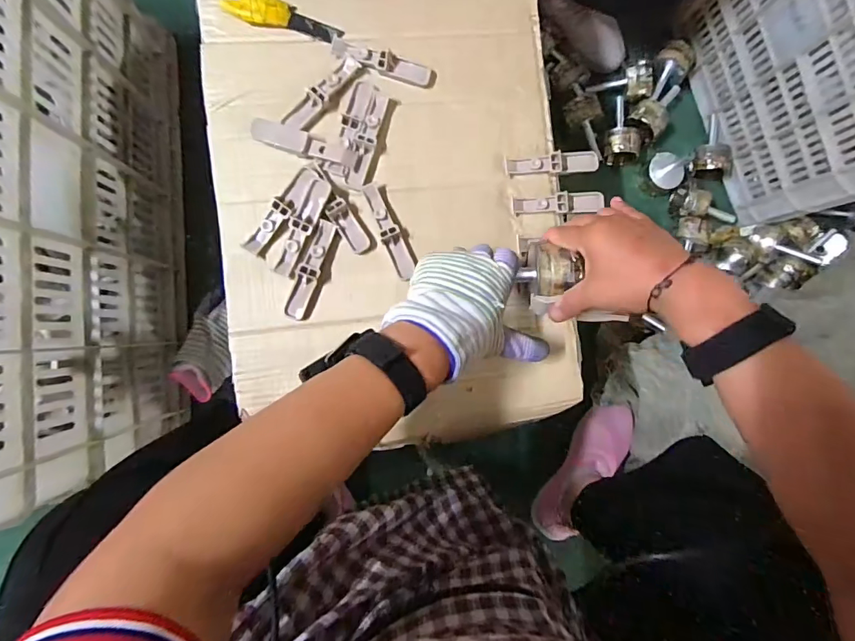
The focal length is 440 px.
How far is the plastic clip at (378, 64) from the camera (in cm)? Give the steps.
Edges: (332, 41), (433, 82)
Real size ~ 10.9 cm
Size in the image = sqrt((433 - 332)**2 + (82 - 41)**2) = 109 px
Depth = focal length * real size / size in the image = 440 * 10.9 / 109 = 44.0 cm
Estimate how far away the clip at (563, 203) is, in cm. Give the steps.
Edges: (511, 204), (604, 203)
Real size ~ 9.7 cm
Size in the image = sqrt((604 - 511)**2 + (204 - 203)**2) = 93 px
Depth = focal length * real size / size in the image = 440 * 9.7 / 93 = 45.9 cm
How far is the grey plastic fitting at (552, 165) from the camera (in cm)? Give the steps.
Edges: (504, 165), (600, 162)
Real size ~ 10.0 cm
Size in the image = sqrt((600 - 504)**2 + (165 - 162)**2) = 96 px
Depth = focal length * real size / size in the image = 440 * 10.0 / 96 = 45.8 cm
